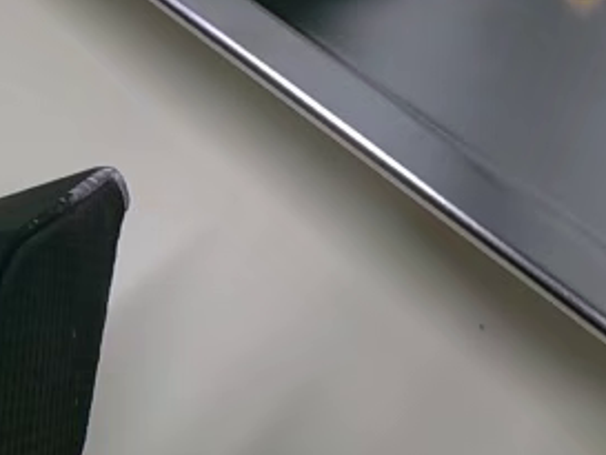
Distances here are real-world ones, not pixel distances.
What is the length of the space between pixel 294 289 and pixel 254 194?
0.83 inches

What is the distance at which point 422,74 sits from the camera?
176 millimetres

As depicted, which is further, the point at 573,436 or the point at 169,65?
the point at 169,65

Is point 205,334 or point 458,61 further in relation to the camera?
point 458,61

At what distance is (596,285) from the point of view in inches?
4.90

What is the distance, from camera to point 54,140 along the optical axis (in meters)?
0.166

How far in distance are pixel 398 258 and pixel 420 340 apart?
0.052 ft

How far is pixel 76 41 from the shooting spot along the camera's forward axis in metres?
0.181

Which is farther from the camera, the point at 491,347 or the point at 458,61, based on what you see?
the point at 458,61

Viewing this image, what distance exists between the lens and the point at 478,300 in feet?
0.485

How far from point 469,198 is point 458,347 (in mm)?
26

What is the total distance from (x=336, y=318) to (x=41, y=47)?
8.6cm

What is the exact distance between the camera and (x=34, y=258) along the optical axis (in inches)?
2.99

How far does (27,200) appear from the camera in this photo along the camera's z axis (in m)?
0.085

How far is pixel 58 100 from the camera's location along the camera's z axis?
0.563 feet

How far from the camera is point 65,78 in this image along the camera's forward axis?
175 mm

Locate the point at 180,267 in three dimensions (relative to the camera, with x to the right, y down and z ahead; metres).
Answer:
(-0.020, 0.007, 0.151)

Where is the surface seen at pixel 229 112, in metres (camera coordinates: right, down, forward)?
(-0.014, -0.023, 0.170)

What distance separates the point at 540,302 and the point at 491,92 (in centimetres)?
4.8

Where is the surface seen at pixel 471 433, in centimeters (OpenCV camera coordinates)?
(2.6, 3.1, 13.5)

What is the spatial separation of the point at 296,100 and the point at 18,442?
8.5 cm
